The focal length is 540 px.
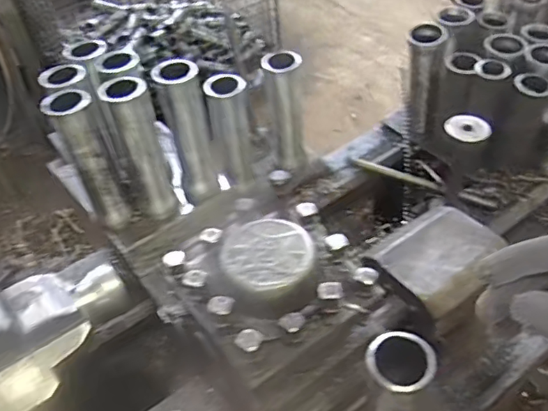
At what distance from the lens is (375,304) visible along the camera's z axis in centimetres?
50.0

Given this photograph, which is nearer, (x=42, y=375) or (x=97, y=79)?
(x=42, y=375)

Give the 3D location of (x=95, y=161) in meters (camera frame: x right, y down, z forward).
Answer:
(-0.220, -0.054, 0.677)

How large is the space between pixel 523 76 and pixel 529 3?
246mm

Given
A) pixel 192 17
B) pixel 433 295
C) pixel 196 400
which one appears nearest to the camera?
pixel 433 295

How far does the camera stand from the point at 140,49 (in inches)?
84.62

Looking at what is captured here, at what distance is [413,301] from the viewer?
0.591 m

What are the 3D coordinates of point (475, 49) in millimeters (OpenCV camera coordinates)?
(297, -230, 799)

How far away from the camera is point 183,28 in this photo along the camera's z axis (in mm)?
2207

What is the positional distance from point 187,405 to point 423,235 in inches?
13.71

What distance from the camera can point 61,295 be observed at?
0.539 meters

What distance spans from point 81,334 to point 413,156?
0.612m

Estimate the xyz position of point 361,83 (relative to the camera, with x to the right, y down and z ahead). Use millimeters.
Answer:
(385, -534, 2387)

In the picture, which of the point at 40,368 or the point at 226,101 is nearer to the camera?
the point at 40,368

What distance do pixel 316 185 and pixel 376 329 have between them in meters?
0.344

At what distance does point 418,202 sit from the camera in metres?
0.904

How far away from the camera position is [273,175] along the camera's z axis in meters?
0.542

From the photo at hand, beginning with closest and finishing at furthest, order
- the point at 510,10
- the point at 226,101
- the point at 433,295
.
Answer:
the point at 433,295, the point at 226,101, the point at 510,10

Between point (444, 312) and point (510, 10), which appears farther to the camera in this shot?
point (510, 10)

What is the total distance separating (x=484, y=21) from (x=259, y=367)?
0.687 metres

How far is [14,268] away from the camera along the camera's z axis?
1773 mm

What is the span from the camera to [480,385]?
606mm

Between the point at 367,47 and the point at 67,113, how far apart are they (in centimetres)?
205.2
